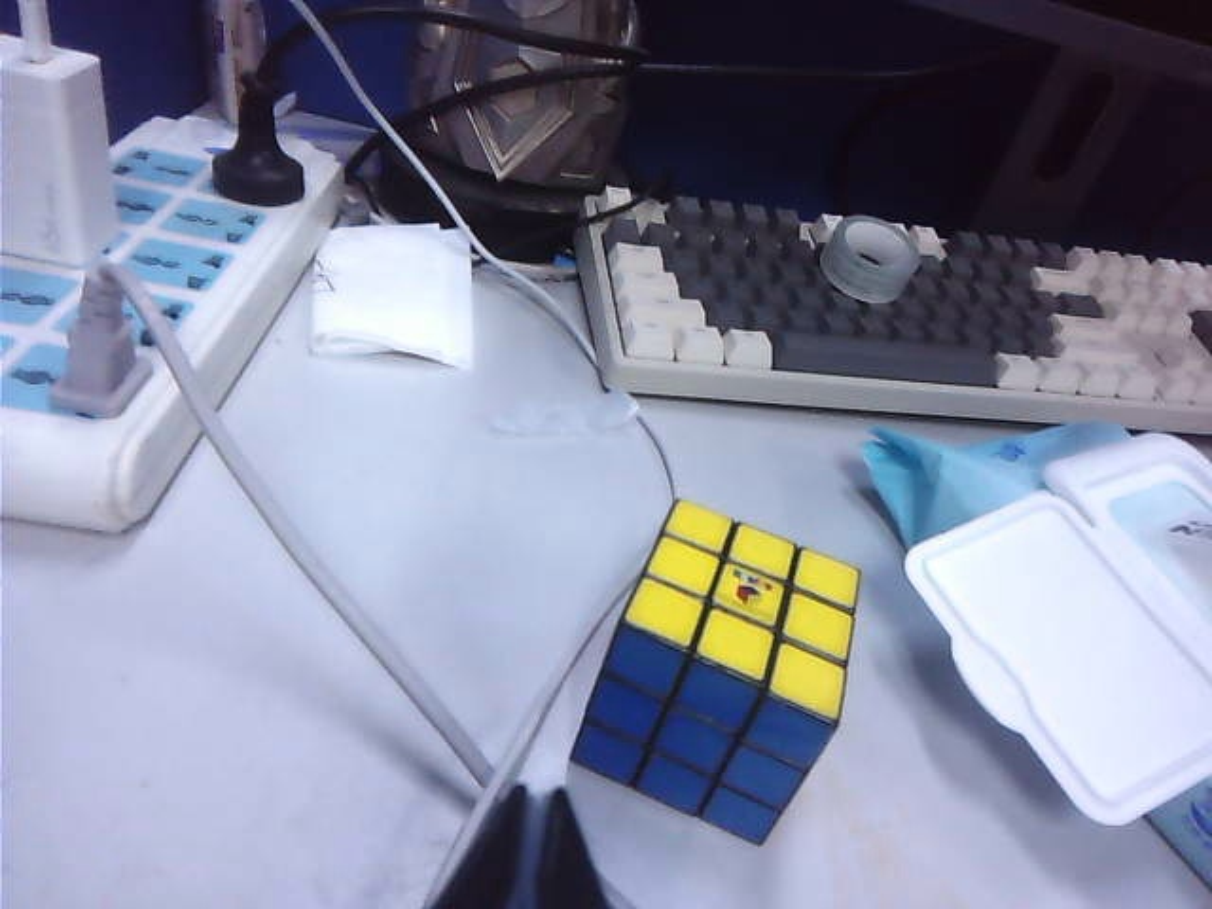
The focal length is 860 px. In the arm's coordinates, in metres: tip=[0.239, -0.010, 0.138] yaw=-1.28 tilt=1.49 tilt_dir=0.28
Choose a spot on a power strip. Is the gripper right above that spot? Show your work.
Power strip: pixel (180, 269)
Where the gripper would land: below the image
Error right in the image ~ -0.153 m
Error up in the image ~ 0.252 m
Image right, in the arm's axes = (cos(yaw), sin(yaw)) = (cos(-1.28), sin(-1.28)) = (0.287, -0.958)
Image up, in the arm's axes = (-sin(yaw), cos(yaw)) = (0.958, 0.287)
Move = error right * image right + error up * image up = -0.153 * (0.287, -0.958) + 0.252 * (0.958, 0.287) = (0.198, 0.219) m
Goal = tip + move = (0.239, -0.010) + (0.198, 0.219) = (0.437, 0.209) m
Distance to move = sqrt(0.198**2 + 0.219**2) = 0.295 m
Lined up (within 0.02 m)? 0.295 >= 0.02, so no
